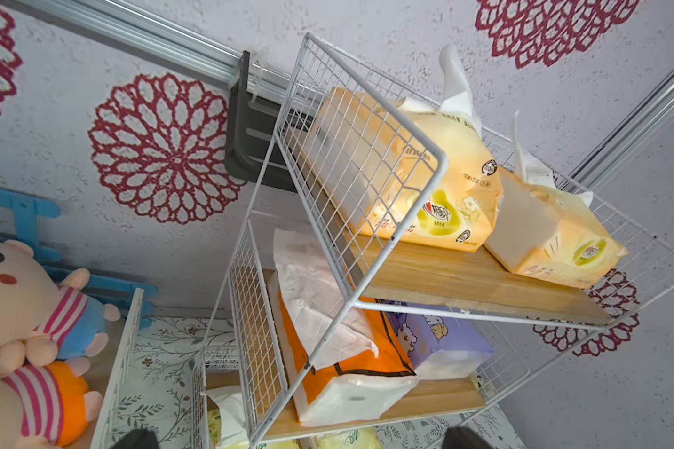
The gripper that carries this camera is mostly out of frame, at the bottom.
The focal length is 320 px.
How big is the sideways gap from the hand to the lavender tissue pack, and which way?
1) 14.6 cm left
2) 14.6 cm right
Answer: 2
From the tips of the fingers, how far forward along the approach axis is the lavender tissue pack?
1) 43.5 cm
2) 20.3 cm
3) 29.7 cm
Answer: 2
